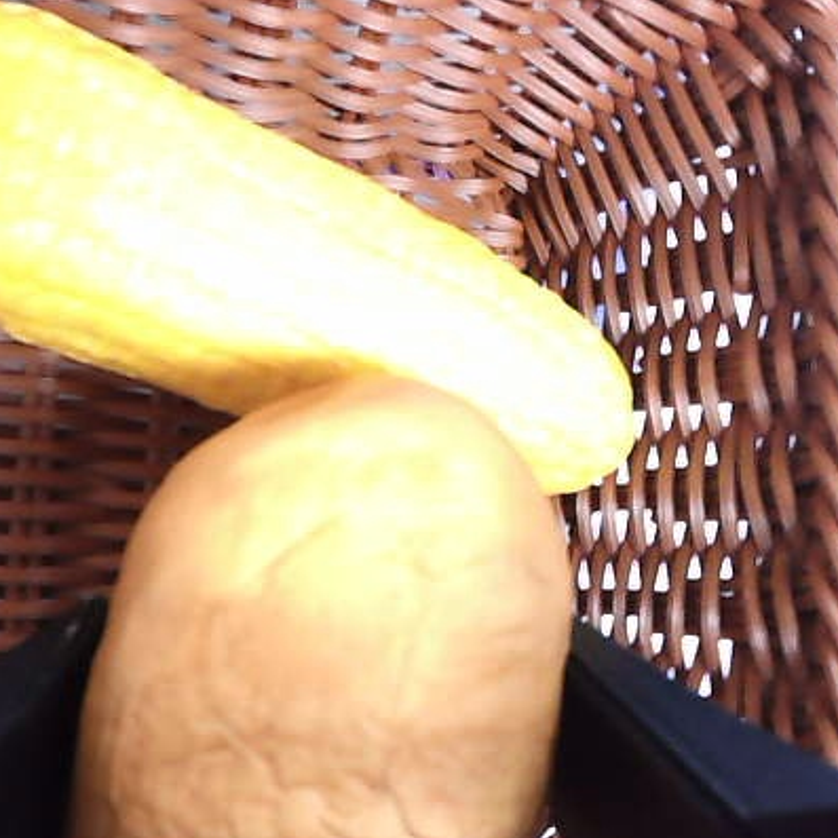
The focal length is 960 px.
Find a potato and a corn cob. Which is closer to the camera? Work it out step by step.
Potato: pixel (330, 663), depth ≈ 9.0 cm
Corn cob: pixel (188, 239), depth ≈ 13.0 cm
Depths: 9.0 < 13.0
Answer: potato
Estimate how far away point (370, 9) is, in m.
0.178
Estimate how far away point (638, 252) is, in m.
0.191
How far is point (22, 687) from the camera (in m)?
0.103
